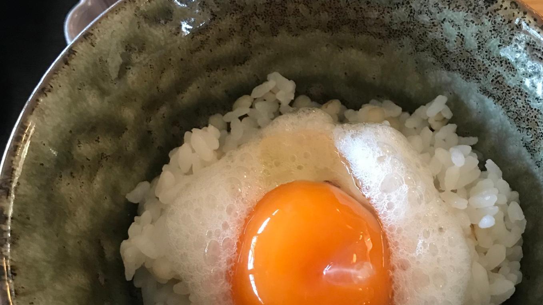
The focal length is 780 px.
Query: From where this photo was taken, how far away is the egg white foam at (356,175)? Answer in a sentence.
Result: The distance from the camera to the egg white foam at (356,175) is 23.4 cm.
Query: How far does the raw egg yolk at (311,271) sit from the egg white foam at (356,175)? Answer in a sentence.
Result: The egg white foam at (356,175) and the raw egg yolk at (311,271) are 3.6 cm apart.
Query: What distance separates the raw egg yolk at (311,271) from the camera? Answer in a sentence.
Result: From where the picture was taken, the raw egg yolk at (311,271) is about 21.4 cm away.
